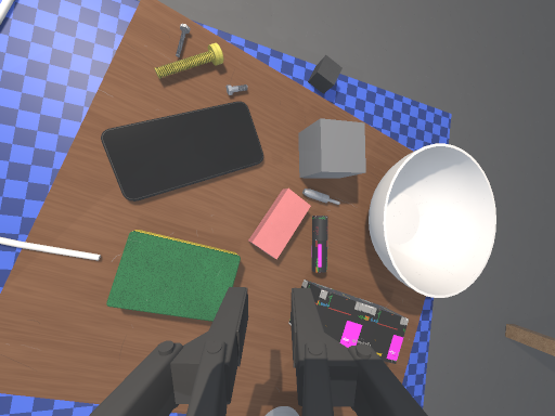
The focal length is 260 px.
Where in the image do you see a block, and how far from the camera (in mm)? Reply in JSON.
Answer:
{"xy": [280, 223], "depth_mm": 280}

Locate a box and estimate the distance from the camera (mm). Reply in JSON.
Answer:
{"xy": [359, 321], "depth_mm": 282}

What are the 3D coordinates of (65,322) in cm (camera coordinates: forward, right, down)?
(23.1, -18.8, 10.2)

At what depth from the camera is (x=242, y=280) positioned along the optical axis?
0.933 feet

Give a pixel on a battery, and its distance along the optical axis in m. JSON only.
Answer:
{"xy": [320, 244], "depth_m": 0.297}

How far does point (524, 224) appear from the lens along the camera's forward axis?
61.00 inches

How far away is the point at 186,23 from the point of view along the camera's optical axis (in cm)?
26.6

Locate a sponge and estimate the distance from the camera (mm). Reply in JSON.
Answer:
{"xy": [172, 276], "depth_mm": 238}

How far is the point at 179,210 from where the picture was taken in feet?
0.863

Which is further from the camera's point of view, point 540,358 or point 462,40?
point 540,358

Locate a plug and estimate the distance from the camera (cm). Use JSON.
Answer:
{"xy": [319, 196], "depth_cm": 30.5}

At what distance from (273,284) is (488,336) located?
1.751m

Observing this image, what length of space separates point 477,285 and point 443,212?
1420mm

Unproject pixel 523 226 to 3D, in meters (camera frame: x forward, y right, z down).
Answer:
(1.546, 1.459, 0.113)

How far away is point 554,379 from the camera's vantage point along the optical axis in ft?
5.395

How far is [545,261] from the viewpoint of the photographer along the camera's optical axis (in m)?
1.620

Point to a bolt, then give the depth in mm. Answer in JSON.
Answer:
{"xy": [235, 89], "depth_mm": 276}

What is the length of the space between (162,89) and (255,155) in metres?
0.112

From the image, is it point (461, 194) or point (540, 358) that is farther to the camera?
point (540, 358)

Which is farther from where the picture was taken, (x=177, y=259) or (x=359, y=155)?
(x=359, y=155)

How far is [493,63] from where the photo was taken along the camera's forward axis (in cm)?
146.5

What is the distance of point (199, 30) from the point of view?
0.888 ft

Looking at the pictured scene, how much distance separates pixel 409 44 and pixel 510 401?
204.4cm
